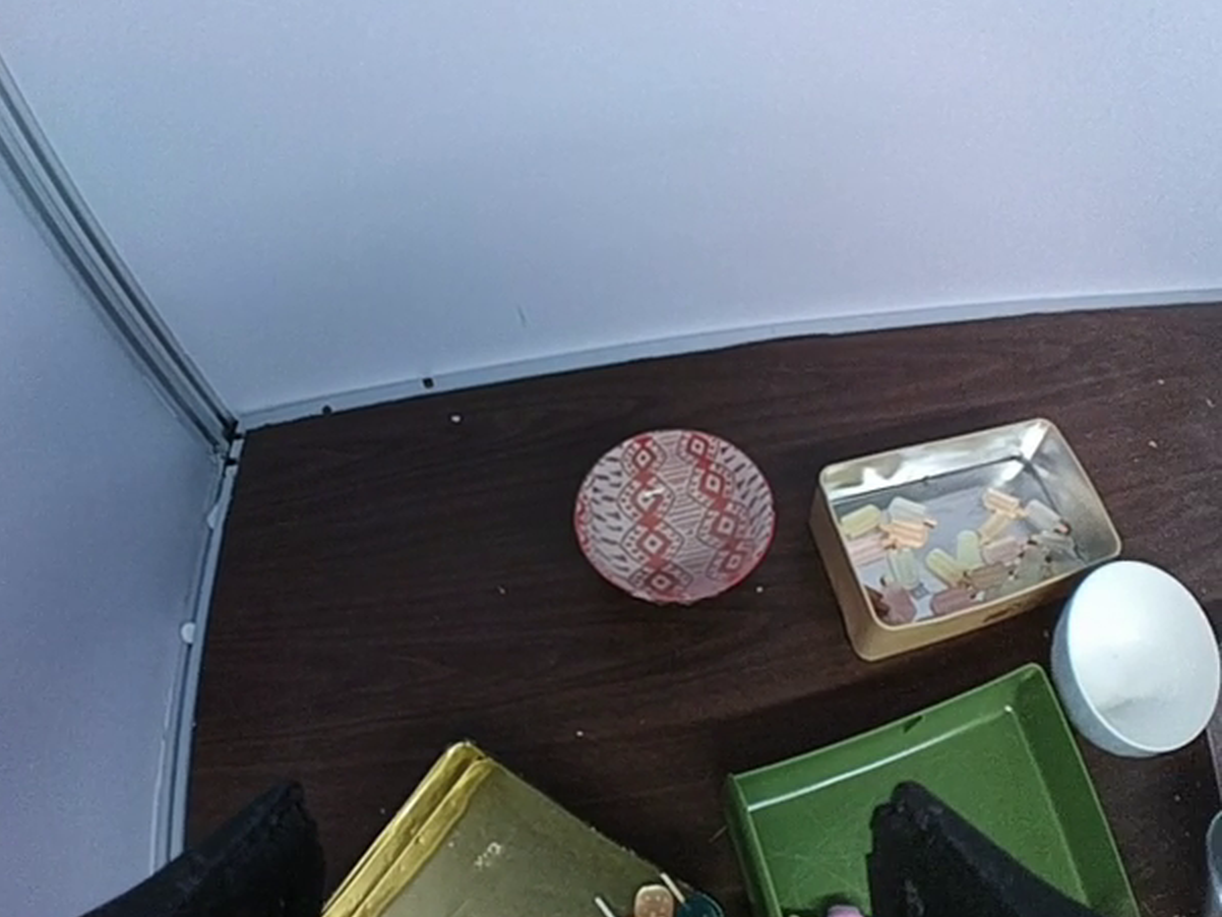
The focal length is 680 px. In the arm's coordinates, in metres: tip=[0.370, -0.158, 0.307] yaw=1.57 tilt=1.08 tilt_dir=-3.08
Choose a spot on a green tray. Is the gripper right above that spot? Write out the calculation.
Green tray: pixel (993, 749)
Where the gripper would land: (650, 896)
Error right in the picture ~ 0.209 m
Error up in the picture ~ 0.063 m
Picture right, in the arm's axes = (cos(yaw), sin(yaw)) = (cos(1.57), sin(1.57)) = (0.001, 1.000)
Picture up, in the arm's axes = (-sin(yaw), cos(yaw)) = (-1.000, 0.001)
Move = error right * picture right + error up * picture up = 0.209 * (0.001, 1.000) + 0.063 * (-1.000, 0.001) = (-0.063, 0.209) m
Target = tip + move = (0.370, -0.158) + (-0.063, 0.209) = (0.307, 0.051) m
Distance to move = sqrt((-0.063)**2 + 0.209**2) = 0.218 m
Lined up (within 0.02 m)? 0.218 >= 0.02, so no
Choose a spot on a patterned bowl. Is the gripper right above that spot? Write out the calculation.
Patterned bowl: pixel (674, 507)
Where the gripper would land: (650, 896)
Error right in the picture ~ 0.023 m
Error up in the picture ~ 0.243 m
Picture right, in the arm's axes = (cos(yaw), sin(yaw)) = (cos(1.57), sin(1.57)) = (0.001, 1.000)
Picture up, in the arm's axes = (-sin(yaw), cos(yaw)) = (-1.000, 0.001)
Move = error right * picture right + error up * picture up = 0.023 * (0.001, 1.000) + 0.243 * (-1.000, 0.001) = (-0.243, 0.023) m
Target = tip + move = (0.370, -0.158) + (-0.243, 0.023) = (0.127, -0.135) m
Distance to move = sqrt((-0.243)**2 + 0.023**2) = 0.244 m
Lined up (within 0.02 m)? 0.244 >= 0.02, so no
